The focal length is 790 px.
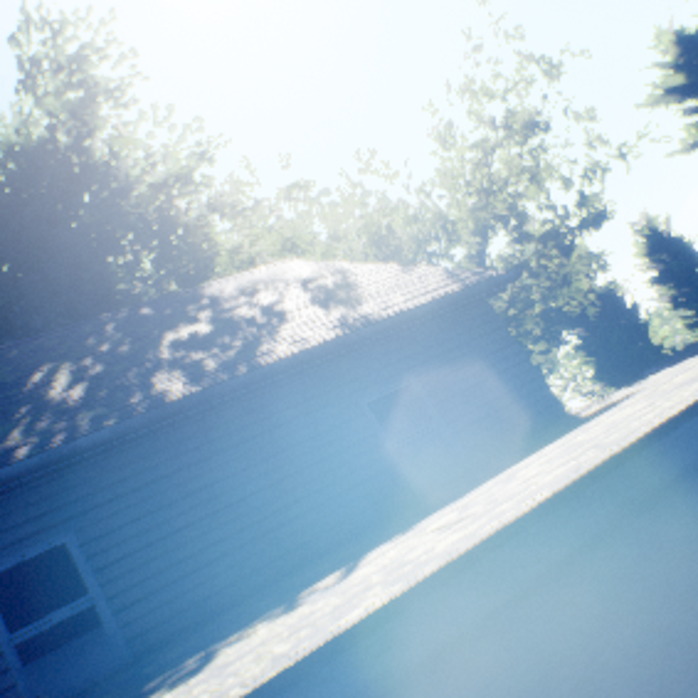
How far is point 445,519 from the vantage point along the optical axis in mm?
6529

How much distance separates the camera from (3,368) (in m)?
13.6

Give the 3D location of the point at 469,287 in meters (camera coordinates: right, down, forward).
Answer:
(1.92, -0.97, 12.20)

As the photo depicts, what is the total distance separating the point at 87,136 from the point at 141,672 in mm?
22168

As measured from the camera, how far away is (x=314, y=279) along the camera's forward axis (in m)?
15.6

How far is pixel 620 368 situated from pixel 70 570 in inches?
1716

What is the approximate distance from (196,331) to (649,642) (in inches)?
384

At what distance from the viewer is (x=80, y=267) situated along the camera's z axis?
22.6m

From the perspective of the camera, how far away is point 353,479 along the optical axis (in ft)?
34.1

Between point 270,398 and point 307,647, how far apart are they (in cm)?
659

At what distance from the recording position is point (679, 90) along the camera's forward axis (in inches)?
1998

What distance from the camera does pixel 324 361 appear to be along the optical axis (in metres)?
11.1

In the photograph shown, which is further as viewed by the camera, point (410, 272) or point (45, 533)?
point (410, 272)

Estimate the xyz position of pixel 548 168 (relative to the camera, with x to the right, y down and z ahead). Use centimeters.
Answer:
(563, -503, 2156)

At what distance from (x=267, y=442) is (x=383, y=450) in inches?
62.9

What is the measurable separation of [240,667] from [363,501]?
18.8ft

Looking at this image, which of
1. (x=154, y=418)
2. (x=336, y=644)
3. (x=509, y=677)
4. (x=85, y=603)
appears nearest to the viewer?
(x=336, y=644)

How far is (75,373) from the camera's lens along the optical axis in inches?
481

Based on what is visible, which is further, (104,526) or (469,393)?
(469,393)

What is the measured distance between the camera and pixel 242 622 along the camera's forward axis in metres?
6.70

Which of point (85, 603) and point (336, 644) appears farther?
point (85, 603)

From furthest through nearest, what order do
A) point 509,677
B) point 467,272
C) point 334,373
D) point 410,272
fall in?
point 410,272 → point 467,272 → point 334,373 → point 509,677

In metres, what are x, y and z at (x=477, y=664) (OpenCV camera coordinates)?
(0.73, 1.76, 4.40)
